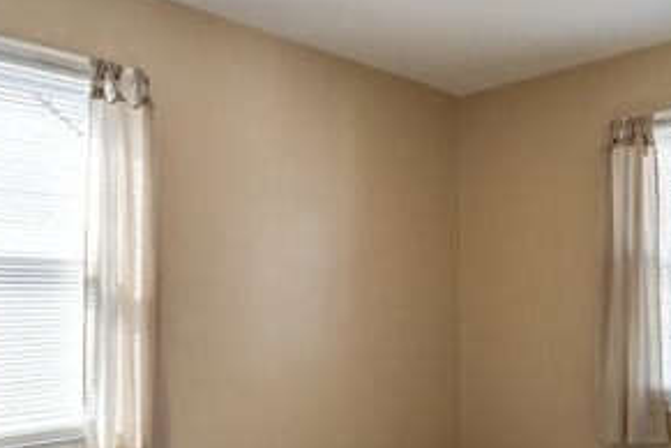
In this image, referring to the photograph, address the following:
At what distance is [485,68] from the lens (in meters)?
4.05

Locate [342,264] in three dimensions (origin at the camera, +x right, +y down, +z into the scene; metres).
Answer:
(0.06, 0.24, 3.89)

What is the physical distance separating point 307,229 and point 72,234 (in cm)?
120

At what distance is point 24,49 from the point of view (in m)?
2.87

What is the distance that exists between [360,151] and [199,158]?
3.37ft

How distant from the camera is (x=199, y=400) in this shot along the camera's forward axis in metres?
3.26

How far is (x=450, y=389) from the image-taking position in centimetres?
436

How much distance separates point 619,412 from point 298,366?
5.67 ft

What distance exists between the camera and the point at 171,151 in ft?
10.7

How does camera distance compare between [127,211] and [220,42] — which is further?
[220,42]

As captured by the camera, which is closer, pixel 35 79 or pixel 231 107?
pixel 35 79

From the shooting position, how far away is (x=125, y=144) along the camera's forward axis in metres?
3.01

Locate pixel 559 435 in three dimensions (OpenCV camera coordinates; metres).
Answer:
(1.33, 1.25, 3.81)

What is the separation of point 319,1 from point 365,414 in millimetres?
2198

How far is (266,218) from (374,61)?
1.17 metres

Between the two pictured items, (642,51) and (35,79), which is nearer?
(35,79)

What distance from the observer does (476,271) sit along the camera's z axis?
439 centimetres

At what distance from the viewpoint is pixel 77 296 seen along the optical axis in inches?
116

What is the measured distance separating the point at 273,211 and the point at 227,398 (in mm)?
957

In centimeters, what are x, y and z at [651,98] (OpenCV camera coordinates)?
(170, -68, 354)

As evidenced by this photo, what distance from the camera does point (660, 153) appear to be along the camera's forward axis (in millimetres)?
3461
